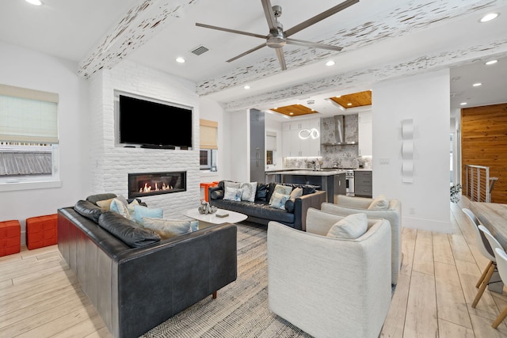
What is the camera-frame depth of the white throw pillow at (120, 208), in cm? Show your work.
Edges: (109, 205), (130, 215)
Real size parallel to the image plane ≈ 25.4 cm
Size in pixels = √((130 - 109)² + (215 - 205)²) = 23 px
Focal length ≈ 230 px
Depth = focal length × real size / size in pixels = 230 × 25.4 / 23 = 254.0 cm
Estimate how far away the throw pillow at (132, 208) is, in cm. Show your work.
Edges: (137, 200), (129, 218)
Real size parallel to the image plane ≈ 22.6 cm
Size in pixels = √((137 - 129)² + (218 - 200)²) = 20 px
Depth = focal length × real size / size in pixels = 230 × 22.6 / 20 = 259.9 cm
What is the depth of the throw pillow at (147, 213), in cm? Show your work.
Edges: (132, 213), (163, 218)
Real size parallel to the image plane ≈ 33.1 cm
Size in pixels = √((163 - 132)² + (218 - 213)²) = 31 px
Depth = focal length × real size / size in pixels = 230 × 33.1 / 31 = 245.6 cm
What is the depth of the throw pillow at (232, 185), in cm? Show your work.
Edges: (223, 184), (240, 183)
Real size parallel to the image plane ≈ 36.8 cm
Size in pixels = √((240 - 223)² + (184 - 183)²) = 17 px
Depth = focal length × real size / size in pixels = 230 × 36.8 / 17 = 497.9 cm
